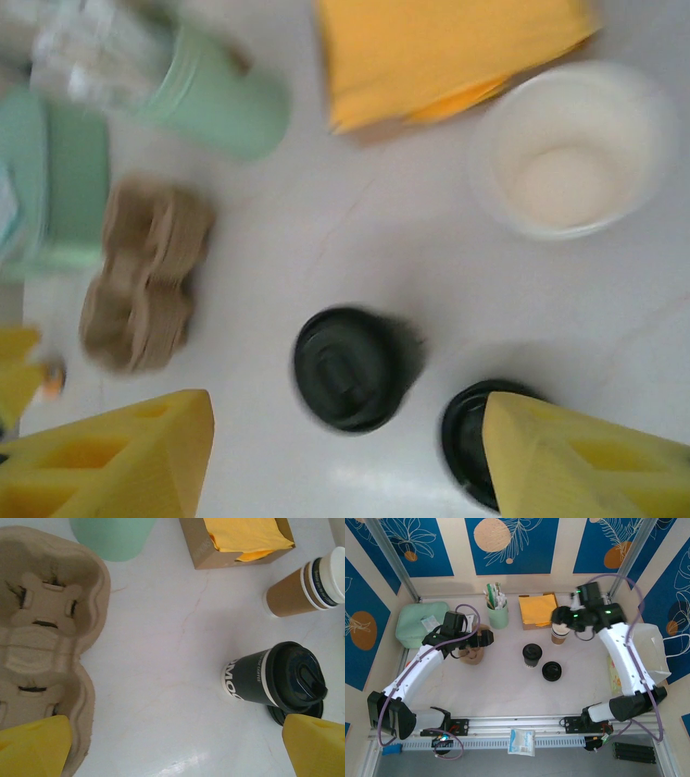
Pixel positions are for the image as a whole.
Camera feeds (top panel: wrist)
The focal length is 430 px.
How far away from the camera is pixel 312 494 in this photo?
0.42 metres

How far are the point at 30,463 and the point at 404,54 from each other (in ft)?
1.25

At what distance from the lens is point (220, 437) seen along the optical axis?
18.98 inches

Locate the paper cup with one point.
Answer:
(568,150)

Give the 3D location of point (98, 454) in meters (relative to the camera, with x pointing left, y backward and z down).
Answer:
(0.043, -0.073, 0.034)

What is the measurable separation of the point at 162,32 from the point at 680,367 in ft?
1.49

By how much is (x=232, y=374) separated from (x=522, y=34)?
16.96 inches

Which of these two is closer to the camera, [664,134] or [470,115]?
[664,134]

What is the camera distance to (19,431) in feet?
2.16

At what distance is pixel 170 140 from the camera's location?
0.55 meters

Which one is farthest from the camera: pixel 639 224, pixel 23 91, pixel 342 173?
pixel 23 91

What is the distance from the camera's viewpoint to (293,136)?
1.525ft

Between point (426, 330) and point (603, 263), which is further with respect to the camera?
point (426, 330)

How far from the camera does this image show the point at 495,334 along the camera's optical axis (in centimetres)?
36.0

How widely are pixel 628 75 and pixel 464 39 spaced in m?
0.13

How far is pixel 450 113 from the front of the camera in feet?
1.17

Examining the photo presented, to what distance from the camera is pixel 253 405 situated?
18.28 inches

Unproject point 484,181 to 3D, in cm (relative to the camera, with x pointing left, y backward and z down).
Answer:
(-12.1, -37.3, -6.8)
